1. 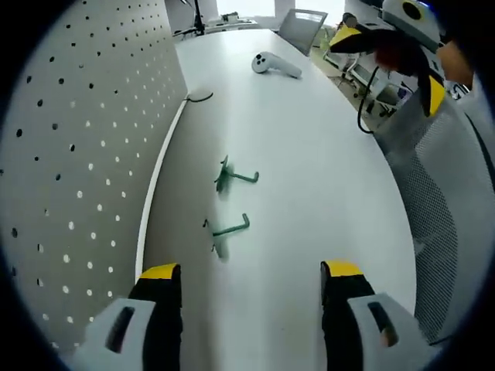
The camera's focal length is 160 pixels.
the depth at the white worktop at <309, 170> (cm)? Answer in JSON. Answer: {"value_cm": 19.3}
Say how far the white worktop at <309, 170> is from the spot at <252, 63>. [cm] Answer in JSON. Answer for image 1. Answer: {"value_cm": 34.2}
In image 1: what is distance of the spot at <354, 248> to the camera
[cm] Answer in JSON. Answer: {"value_cm": 14.4}
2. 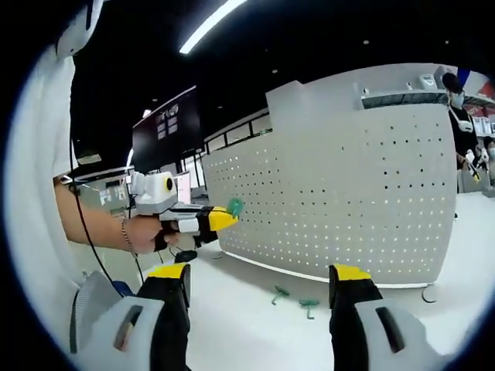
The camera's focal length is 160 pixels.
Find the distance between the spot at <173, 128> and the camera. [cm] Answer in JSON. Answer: {"value_cm": 72.4}
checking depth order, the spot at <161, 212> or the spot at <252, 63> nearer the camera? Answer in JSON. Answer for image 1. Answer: {"value": "spot at <161, 212>"}
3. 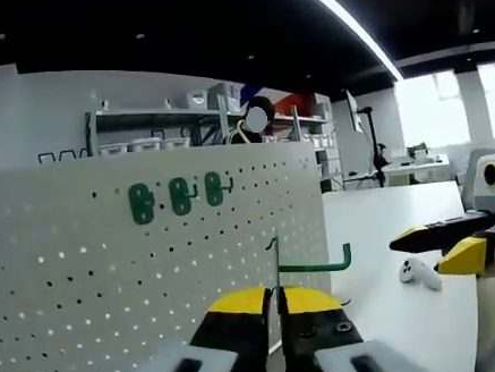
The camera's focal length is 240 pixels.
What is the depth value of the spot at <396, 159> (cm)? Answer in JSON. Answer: {"value_cm": 329.5}
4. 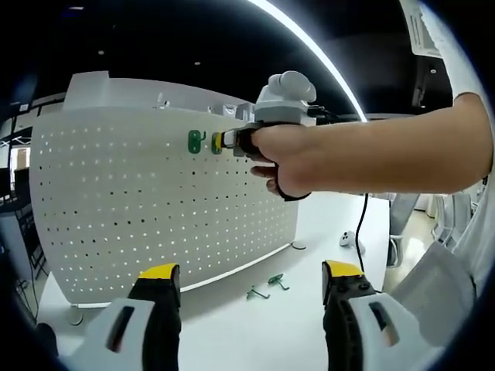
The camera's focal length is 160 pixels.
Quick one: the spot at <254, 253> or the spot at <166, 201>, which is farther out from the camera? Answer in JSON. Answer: {"value": "spot at <254, 253>"}
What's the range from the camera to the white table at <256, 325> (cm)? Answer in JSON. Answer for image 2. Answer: {"value_cm": 24.5}
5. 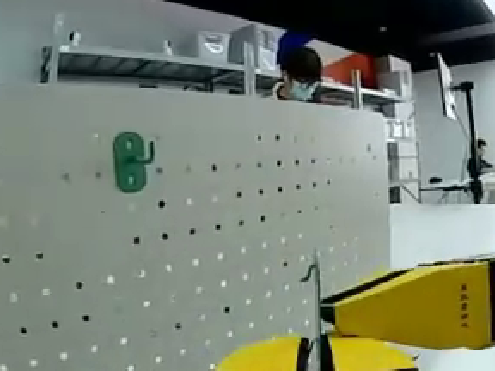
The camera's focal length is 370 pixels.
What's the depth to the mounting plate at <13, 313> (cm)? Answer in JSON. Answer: {"value_cm": 20.5}
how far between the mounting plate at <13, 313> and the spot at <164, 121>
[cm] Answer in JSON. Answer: {"value_cm": 18.9}
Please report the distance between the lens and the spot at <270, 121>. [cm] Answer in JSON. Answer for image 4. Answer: {"value_cm": 18.4}
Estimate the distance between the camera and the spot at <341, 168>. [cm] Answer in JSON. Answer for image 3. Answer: {"value_cm": 495.7}
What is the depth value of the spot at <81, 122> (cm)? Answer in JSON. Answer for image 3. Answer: {"value_cm": 215.0}
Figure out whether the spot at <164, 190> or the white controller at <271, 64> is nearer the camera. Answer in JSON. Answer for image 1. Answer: {"value": "spot at <164, 190>"}
